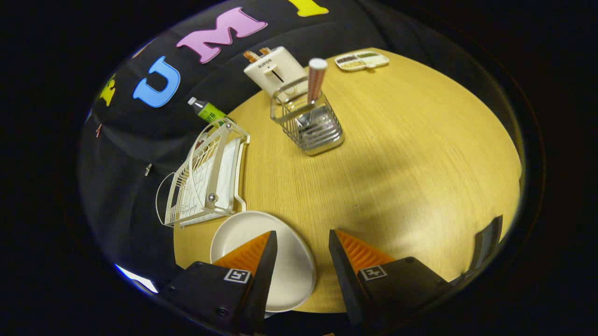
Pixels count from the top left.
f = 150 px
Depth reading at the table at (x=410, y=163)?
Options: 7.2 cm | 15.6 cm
15.6 cm
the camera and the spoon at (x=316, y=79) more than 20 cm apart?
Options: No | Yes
No
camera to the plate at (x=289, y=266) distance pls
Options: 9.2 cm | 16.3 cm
16.3 cm
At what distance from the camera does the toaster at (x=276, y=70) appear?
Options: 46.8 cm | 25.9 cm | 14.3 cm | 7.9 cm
25.9 cm
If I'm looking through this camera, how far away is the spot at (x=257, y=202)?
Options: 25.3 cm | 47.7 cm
25.3 cm
